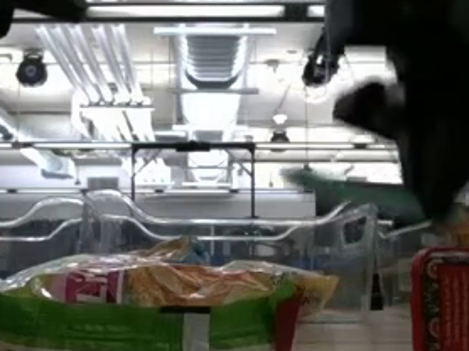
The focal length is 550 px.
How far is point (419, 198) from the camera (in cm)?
30.5
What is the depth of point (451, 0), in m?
0.289
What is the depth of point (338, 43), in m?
0.323
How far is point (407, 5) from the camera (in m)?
0.289
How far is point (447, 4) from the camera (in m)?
0.292
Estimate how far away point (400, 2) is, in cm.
29.1
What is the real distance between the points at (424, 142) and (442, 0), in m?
0.077
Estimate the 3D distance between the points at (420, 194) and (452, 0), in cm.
10.3
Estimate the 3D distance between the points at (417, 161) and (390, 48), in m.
0.076
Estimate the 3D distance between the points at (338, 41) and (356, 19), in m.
0.033
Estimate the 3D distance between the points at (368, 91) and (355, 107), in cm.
1.8
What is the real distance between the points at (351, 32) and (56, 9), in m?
0.230
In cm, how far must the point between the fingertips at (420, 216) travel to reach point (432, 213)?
0.8
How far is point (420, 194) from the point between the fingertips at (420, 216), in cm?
1.4
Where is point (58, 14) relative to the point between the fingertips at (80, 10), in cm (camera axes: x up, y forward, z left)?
-0.3, -0.1, 1.7
